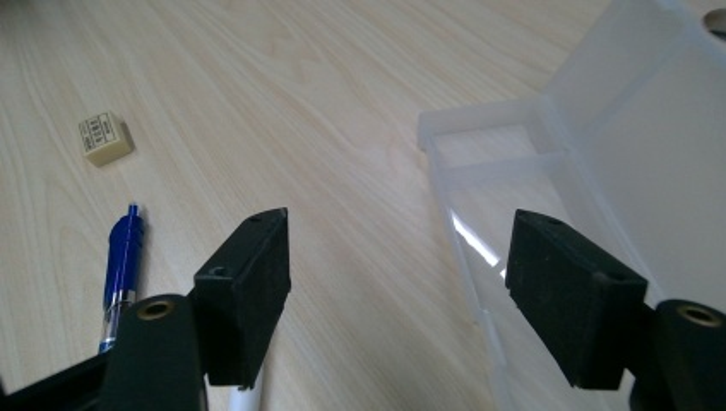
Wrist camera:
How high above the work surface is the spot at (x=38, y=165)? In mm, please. 0
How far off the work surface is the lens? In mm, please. 178
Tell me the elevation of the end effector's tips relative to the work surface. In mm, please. 78
